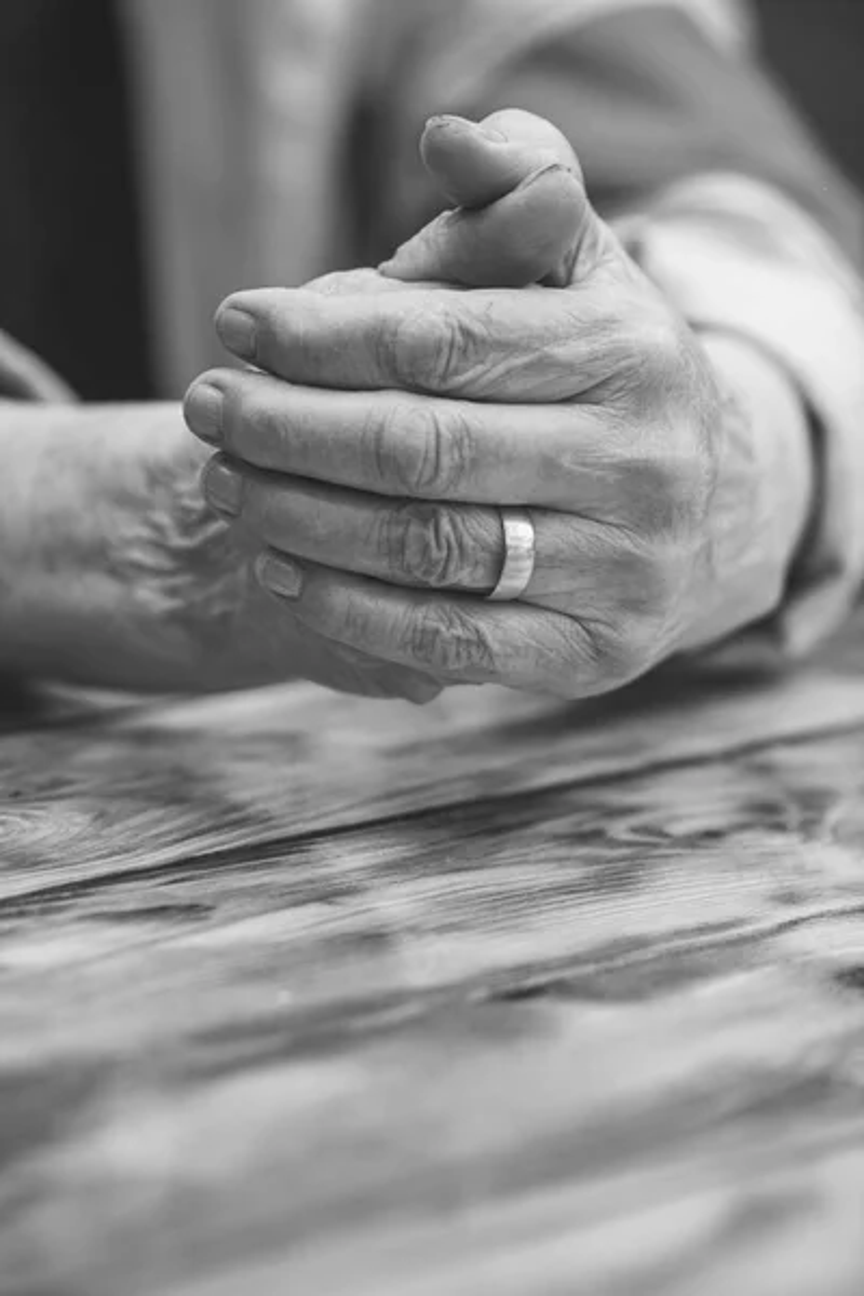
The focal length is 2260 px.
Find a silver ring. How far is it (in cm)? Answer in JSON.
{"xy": [515, 556], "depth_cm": 48.3}
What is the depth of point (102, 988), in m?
0.412
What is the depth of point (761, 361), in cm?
62.2
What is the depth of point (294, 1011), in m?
0.405
